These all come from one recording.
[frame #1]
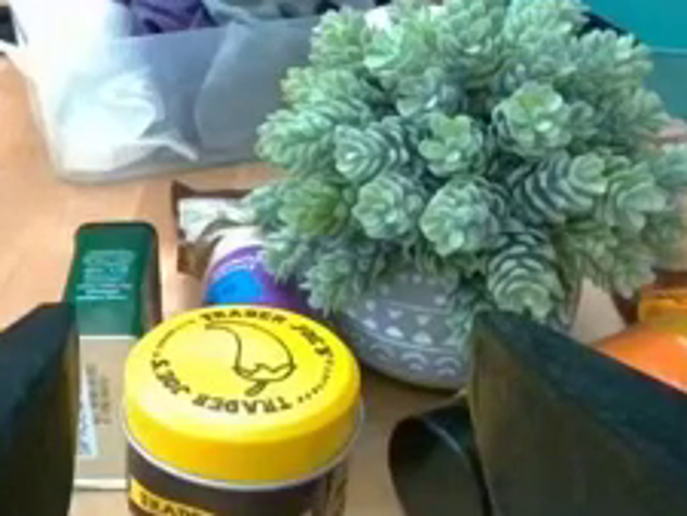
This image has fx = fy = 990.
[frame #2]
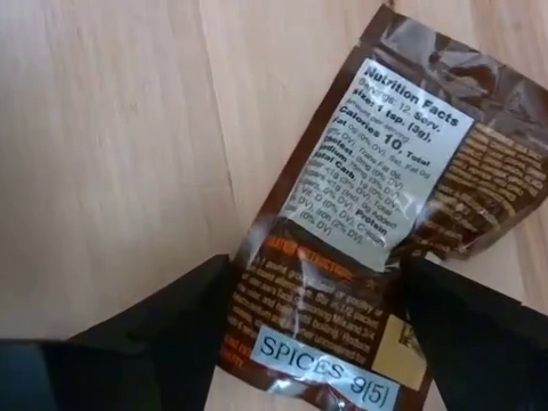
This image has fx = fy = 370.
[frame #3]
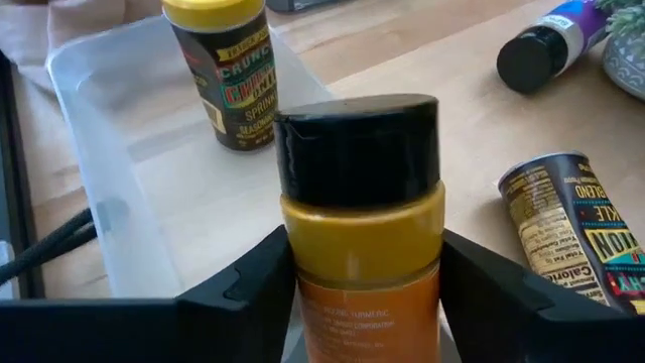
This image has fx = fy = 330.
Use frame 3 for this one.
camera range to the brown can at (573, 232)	6.4 inches
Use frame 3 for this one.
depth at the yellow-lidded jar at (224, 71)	7.2 inches
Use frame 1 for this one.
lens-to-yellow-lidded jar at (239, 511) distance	7.7 inches
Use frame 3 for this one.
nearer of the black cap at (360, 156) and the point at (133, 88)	The black cap at (360, 156)
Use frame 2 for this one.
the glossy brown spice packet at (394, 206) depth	4.1 inches
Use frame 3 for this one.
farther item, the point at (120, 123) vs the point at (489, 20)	The point at (489, 20)
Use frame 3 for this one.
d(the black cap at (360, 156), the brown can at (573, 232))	6.0 inches
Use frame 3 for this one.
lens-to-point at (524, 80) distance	10.5 inches
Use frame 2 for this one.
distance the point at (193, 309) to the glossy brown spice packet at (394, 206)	2.4 inches
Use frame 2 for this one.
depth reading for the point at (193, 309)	2.9 inches
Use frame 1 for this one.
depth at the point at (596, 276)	12.7 inches
